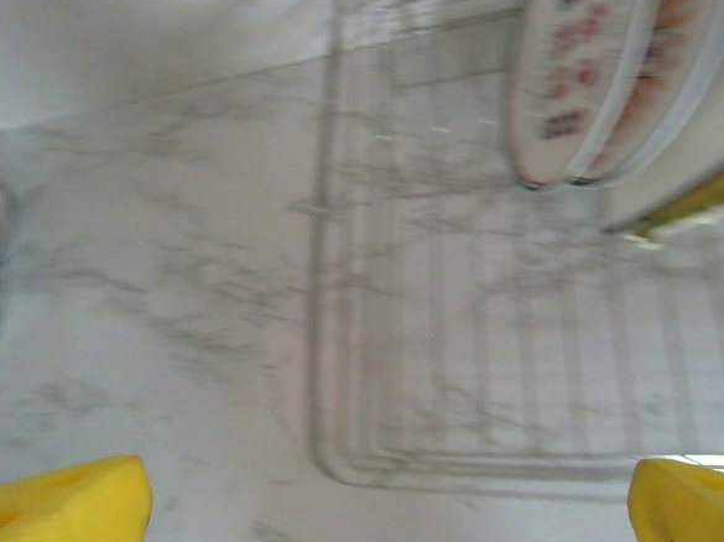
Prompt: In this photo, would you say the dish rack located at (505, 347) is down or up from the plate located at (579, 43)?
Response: Down

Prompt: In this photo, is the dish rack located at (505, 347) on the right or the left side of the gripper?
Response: Right

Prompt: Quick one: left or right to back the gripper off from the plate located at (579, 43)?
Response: Left

